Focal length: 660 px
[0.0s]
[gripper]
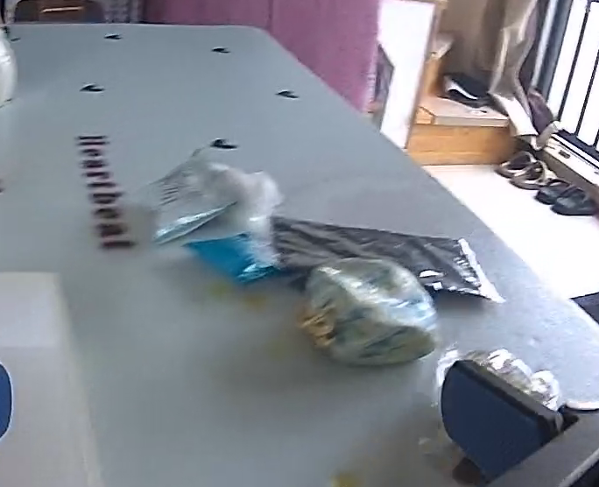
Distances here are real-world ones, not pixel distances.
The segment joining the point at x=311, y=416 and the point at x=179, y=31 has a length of 33 inches.
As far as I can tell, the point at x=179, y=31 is 41 inches from the camera.
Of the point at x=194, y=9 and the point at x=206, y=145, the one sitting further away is the point at x=194, y=9.
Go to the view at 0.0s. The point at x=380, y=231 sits 22 inches from the camera.
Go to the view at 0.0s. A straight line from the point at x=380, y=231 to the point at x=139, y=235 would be 8 inches long.
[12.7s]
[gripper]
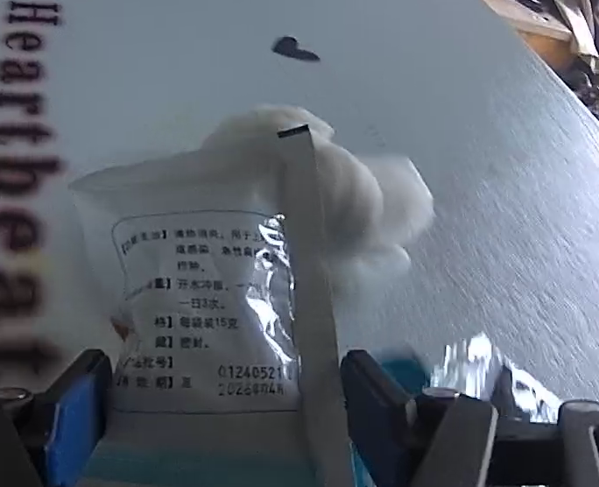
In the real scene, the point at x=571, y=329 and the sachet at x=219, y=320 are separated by 6 inches, point to point.
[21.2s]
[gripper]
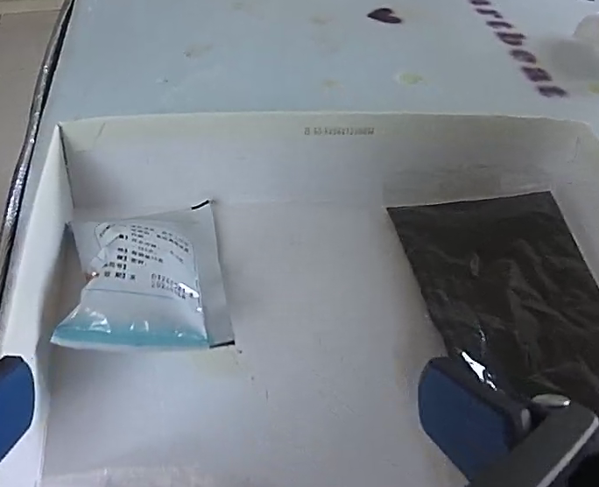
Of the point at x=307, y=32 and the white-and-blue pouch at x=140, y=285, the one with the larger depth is the point at x=307, y=32.
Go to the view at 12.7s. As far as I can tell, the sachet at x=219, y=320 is 6 inches from the camera.
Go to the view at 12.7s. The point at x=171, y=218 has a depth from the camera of 6 inches.
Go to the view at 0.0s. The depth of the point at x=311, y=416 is 14 inches.
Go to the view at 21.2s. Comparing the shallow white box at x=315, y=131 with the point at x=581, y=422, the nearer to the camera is the point at x=581, y=422.
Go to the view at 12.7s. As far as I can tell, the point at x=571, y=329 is 9 inches from the camera.
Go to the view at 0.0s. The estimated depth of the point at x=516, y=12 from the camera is 106 inches.
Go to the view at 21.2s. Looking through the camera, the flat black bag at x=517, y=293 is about 11 inches away.
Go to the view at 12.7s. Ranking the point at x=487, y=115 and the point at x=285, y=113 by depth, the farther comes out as the point at x=487, y=115.
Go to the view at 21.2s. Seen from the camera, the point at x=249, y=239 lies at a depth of 12 inches.
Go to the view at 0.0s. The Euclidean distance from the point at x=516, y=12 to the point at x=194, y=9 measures 63 inches.
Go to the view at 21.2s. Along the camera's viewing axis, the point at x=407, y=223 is 12 inches out.
